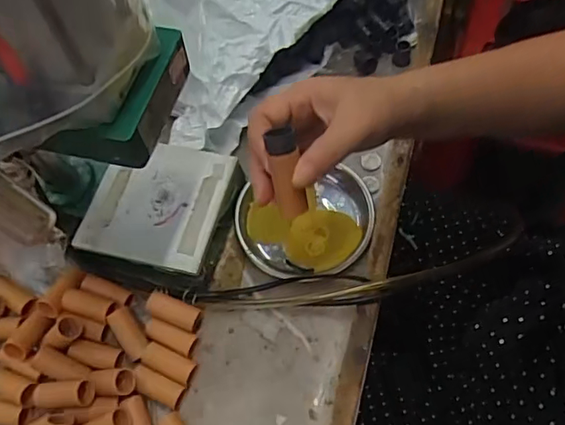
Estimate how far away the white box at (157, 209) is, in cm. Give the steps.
Opposite edges: (71, 244), (237, 159)
Actual size ≈ 17.4 cm
Apparent size = √((237 − 71)² + (244 − 159)²) = 186 px
Focal length ≈ 530 px
Depth = focal length × actual size ÷ apparent size = 530 × 17.4 ÷ 186 = 49.6 cm
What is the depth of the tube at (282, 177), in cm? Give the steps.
Opposite edges: (277, 127), (294, 218)
Actual size ≈ 6.0 cm
Apparent size = √((294 − 277)² + (218 − 127)²) = 93 px
Depth = focal length × actual size ÷ apparent size = 530 × 6.0 ÷ 93 = 34.2 cm
